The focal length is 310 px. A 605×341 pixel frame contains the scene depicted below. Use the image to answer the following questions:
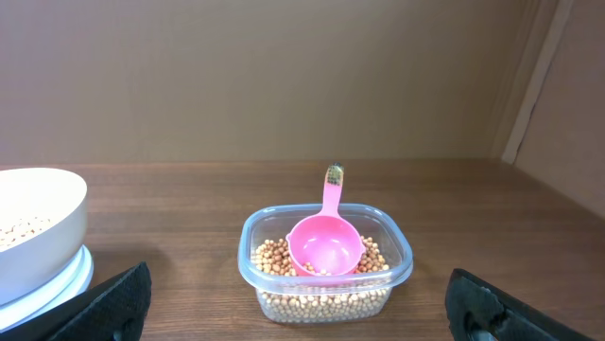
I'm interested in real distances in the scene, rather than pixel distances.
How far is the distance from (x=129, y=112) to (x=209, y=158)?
16.7cm

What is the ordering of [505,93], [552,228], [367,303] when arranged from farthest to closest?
[505,93]
[552,228]
[367,303]

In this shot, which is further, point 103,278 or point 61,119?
point 61,119

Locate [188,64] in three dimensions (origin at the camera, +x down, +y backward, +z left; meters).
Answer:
(-0.186, -0.541, 0.197)

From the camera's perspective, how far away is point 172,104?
56.9 centimetres

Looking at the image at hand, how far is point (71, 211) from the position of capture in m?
0.271

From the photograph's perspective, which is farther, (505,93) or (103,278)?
(505,93)

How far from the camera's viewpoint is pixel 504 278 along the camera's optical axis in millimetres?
354

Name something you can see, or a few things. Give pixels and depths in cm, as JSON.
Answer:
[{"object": "tub", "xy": [324, 305], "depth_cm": 26.9}]

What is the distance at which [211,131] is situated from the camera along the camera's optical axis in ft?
1.966

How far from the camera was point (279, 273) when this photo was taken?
0.986 feet

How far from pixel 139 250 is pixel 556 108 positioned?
744 millimetres

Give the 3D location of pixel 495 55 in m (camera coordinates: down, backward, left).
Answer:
(-0.224, -0.594, -0.385)

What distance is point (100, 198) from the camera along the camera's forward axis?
48.4 cm

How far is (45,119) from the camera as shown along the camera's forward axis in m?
0.555

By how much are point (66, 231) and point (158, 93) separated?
35.2cm

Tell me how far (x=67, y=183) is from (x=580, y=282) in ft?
1.946

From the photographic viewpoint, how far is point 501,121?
0.659 meters
